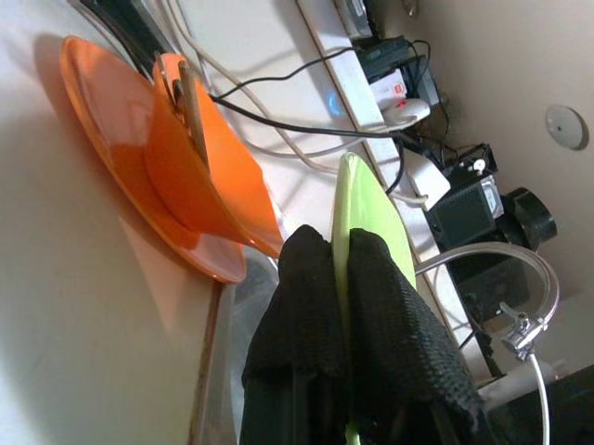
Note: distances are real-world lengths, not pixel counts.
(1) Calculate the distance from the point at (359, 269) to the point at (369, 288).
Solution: 0.006 m
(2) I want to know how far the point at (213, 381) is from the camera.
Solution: 0.246 m
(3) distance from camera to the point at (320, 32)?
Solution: 0.479 m
